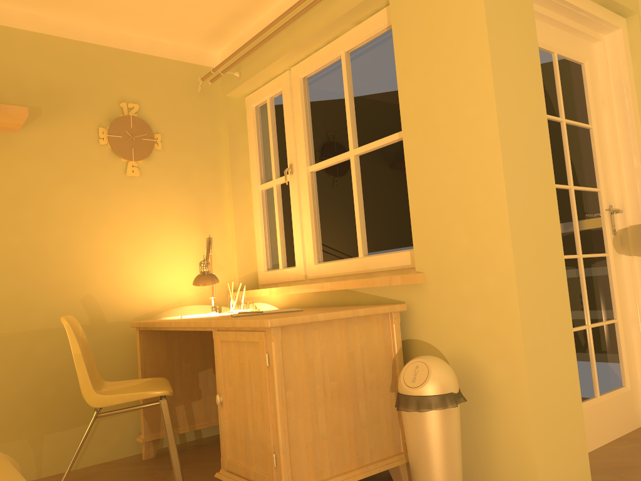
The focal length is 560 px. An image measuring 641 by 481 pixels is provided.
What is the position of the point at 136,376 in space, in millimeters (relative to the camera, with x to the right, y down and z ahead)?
(-1017, 753, 3072)

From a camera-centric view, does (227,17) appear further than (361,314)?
Yes

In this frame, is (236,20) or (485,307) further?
(236,20)

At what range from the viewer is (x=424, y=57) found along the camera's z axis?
2250 mm

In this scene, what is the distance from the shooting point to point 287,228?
3.31m

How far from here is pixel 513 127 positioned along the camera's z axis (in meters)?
2.04

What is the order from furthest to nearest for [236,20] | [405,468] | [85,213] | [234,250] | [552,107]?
[234,250] > [236,20] > [85,213] > [552,107] > [405,468]

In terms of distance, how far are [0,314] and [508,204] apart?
7.87 ft

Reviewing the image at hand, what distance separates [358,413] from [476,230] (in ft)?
2.71

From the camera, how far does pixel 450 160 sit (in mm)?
2152

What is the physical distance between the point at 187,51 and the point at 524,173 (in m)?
2.36

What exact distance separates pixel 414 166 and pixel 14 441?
229 cm

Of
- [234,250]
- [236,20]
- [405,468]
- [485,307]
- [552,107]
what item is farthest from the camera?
[234,250]

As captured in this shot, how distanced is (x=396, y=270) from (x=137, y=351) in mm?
1452

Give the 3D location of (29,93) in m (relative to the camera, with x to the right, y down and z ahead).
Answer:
(-1.53, -0.77, 2.91)

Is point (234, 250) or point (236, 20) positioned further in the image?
point (234, 250)

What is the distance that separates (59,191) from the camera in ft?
9.65

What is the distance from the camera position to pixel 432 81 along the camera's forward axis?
2.22m

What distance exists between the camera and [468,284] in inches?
82.3

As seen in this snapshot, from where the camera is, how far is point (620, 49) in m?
2.90

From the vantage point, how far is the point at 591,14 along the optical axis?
2.70 meters

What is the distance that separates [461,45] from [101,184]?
6.72 feet

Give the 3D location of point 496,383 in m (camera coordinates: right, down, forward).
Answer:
(0.63, 0.52, 2.00)
